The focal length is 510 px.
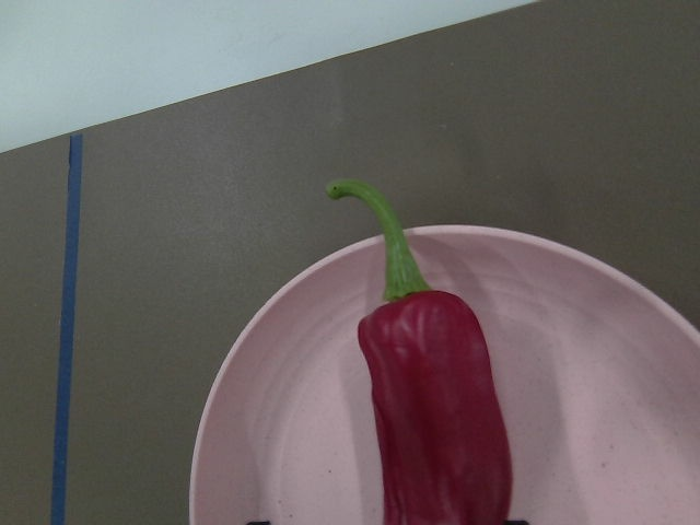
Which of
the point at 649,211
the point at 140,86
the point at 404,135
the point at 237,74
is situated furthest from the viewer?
the point at 140,86

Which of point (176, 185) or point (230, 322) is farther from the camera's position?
point (176, 185)

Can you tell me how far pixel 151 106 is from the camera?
426mm

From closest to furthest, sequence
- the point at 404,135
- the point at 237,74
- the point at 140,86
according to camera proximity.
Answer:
the point at 404,135 → the point at 237,74 → the point at 140,86

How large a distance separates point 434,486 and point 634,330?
0.080m

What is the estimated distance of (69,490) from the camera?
0.270m

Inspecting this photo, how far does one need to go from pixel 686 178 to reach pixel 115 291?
10.61 inches

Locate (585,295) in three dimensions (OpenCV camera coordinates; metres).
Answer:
(0.078, 0.010, 0.167)

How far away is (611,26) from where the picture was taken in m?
0.196

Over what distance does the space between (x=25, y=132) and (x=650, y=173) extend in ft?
1.724

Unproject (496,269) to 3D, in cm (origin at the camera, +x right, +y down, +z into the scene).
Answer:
(5.2, 0.2, 18.1)

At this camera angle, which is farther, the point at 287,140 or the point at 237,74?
the point at 237,74

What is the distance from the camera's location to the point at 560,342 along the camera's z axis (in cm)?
17.8

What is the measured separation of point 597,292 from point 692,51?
0.100 m

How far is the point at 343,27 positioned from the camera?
1.194ft

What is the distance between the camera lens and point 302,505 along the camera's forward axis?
0.211 meters

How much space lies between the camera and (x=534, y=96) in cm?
20.4

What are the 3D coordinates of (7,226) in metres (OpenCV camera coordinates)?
(-0.217, -0.024, 0.320)

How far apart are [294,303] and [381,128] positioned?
8.8 centimetres

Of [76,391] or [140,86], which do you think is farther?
[140,86]

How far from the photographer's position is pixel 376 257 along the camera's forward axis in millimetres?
194

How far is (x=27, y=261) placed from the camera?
307mm

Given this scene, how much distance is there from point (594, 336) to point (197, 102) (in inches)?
8.75
